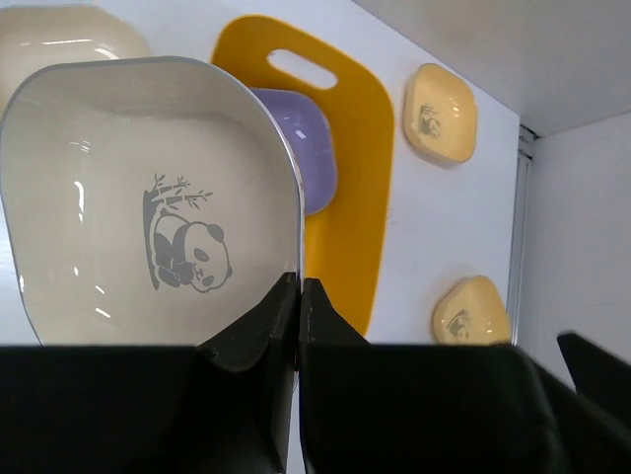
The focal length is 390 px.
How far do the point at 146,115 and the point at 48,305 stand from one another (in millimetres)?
102

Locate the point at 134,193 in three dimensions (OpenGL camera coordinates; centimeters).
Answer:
(-8.6, 2.3, -18.4)

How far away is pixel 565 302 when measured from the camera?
0.70 meters

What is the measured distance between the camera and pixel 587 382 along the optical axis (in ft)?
0.87

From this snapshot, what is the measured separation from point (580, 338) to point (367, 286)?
0.618ft

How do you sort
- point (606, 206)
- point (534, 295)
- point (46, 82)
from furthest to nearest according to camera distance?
point (534, 295), point (606, 206), point (46, 82)

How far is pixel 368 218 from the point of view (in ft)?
1.41

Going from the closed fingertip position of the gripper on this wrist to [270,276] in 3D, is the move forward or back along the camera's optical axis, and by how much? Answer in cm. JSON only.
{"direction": "forward", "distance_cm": 2.8}

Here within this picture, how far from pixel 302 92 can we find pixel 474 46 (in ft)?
1.10

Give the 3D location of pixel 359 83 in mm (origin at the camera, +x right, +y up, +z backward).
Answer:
(49, 174, -428)

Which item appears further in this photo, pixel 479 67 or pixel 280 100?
pixel 479 67

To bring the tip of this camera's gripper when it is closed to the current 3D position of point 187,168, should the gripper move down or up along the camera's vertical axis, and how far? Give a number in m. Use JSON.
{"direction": "up", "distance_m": 0.050}

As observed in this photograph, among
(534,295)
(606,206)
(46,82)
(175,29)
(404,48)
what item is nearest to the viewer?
(46,82)

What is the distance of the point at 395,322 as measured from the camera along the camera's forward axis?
1.823 ft

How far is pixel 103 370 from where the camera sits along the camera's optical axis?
33 mm

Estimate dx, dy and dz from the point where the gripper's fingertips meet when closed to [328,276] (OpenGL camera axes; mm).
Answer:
(22, -26, -312)

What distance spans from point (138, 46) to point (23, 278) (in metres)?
0.31

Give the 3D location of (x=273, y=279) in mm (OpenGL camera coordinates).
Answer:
(-19, -18, -177)

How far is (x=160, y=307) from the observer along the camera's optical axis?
0.616 ft

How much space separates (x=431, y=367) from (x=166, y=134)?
175 mm

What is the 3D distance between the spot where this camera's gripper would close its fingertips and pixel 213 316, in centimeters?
5.8

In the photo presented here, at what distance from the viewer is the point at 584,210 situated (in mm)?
713

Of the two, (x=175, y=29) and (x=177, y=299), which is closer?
(x=177, y=299)

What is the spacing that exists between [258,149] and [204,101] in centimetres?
3.1

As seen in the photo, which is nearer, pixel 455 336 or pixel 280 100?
pixel 280 100

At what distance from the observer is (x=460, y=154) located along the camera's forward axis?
624mm

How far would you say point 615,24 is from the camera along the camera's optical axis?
520mm
